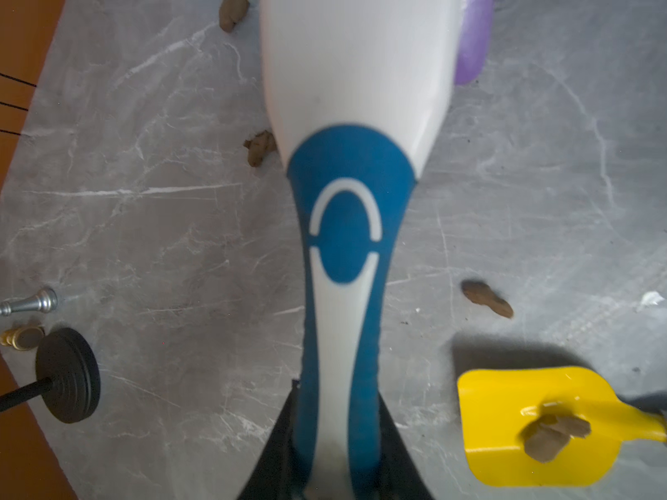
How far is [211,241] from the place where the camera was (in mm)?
273

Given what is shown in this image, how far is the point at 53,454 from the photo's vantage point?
425 mm

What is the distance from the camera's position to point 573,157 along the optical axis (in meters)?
0.165

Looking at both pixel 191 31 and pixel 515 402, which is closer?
pixel 515 402

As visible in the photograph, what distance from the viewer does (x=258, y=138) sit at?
238 mm

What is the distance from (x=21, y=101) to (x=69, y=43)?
0.121 meters

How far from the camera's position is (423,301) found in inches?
8.03

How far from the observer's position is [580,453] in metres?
0.168

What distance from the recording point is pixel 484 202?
184 millimetres

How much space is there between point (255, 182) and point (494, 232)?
19.3cm

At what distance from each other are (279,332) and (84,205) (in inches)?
11.54

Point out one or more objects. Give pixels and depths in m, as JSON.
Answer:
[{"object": "white-and-blue brush", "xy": [347, 217], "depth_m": 0.054}, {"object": "yellow hand trowel", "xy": [538, 416], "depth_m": 0.177}]

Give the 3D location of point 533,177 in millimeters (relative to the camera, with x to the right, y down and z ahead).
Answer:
(125, -43, 173)

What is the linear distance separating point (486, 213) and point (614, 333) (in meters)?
0.097

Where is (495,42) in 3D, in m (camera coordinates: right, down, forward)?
(0.102, -0.123, 0.173)

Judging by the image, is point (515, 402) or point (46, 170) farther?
point (46, 170)

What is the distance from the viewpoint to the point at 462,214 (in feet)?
0.621
